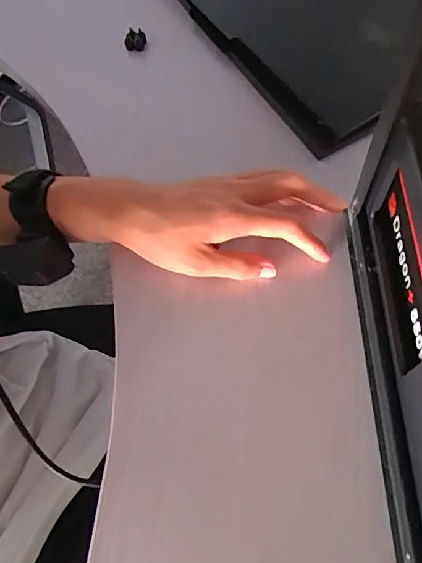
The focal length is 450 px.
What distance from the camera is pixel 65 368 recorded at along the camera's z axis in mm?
507

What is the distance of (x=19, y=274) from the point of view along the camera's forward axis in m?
0.362

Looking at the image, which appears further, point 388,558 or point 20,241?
point 20,241

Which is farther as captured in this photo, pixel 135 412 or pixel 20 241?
pixel 20 241

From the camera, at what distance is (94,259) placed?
1175 mm

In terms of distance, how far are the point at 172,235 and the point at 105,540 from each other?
19.9 cm

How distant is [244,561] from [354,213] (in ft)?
0.804

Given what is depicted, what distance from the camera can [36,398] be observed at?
0.467m

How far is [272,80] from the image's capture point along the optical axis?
39.6cm

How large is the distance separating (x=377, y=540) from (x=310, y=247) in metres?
0.192

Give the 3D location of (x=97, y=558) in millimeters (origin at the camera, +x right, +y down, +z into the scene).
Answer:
(-69, 168, 273)

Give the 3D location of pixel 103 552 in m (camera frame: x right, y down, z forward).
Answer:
(-0.066, 0.165, 0.275)

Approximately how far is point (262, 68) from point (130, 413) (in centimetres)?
31.2

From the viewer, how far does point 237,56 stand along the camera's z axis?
0.416 metres

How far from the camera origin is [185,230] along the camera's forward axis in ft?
1.005

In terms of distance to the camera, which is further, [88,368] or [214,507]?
[88,368]

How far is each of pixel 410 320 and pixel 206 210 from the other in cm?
15.1

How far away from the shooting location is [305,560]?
0.274 meters

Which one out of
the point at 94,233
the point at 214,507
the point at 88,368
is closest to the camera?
the point at 214,507

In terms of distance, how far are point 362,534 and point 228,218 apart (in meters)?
0.217

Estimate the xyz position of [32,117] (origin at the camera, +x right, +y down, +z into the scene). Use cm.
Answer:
(-41.8, -38.4, 105.1)

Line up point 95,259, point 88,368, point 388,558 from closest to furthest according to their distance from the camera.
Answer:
point 388,558 → point 88,368 → point 95,259

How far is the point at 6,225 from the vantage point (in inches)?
15.85
